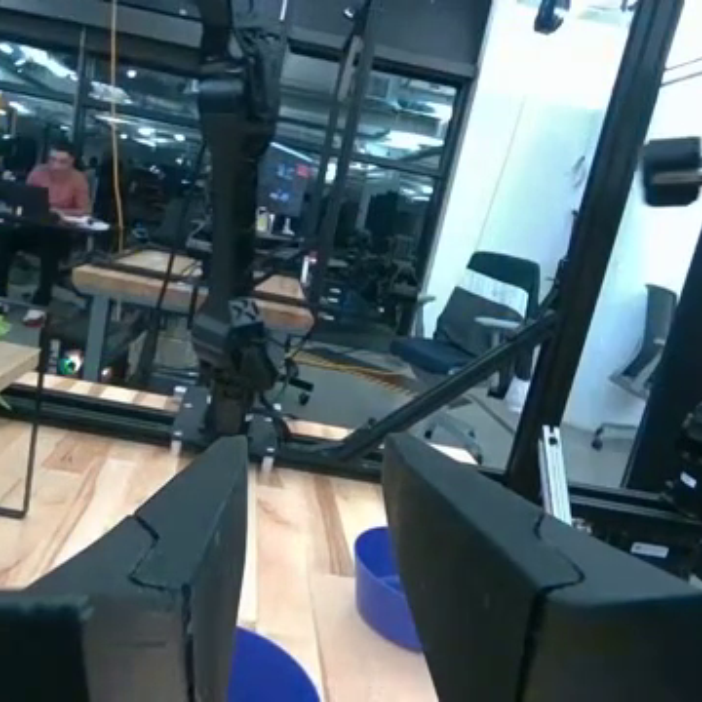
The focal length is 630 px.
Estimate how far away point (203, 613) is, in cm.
6.6
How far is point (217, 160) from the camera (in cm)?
63.9
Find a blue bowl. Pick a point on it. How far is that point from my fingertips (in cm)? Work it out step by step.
Where the fingertips would meet: at (322, 468), depth ≈ 11.0 cm
Blue bowl: at (379, 587), depth ≈ 47.6 cm
Forward = object depth − fingertip depth = 47.6 − 11.0 = 36.6 cm
Right of the fingertips ≈ 7.7 cm
Down from the fingertips ≈ 15.5 cm
Total distance = √(forward² + right² + down²) = √(36.6² + 7.7² + 15.5²) = 40.5 cm
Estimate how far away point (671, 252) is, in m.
3.61
